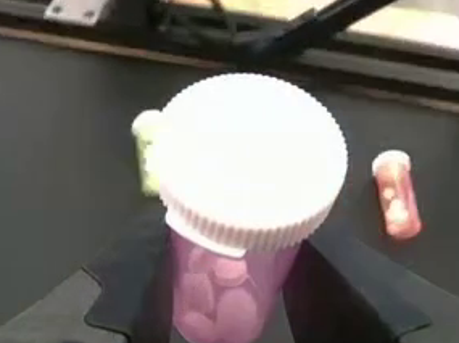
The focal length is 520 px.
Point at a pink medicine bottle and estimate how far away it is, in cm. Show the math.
Position in the image: (248, 147)
Endpoints: (166, 221), (334, 200)
Apparent size = sqrt((334 - 166)**2 + (221 - 200)**2) = 169 px
Physical size ~ 2.3 cm
Distance from the camera = focal length * physical size / apparent size = 520 * 2.3 / 169 = 7.1 cm
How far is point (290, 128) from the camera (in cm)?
7.3
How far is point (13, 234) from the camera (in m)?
0.339
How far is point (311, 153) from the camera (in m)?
0.070
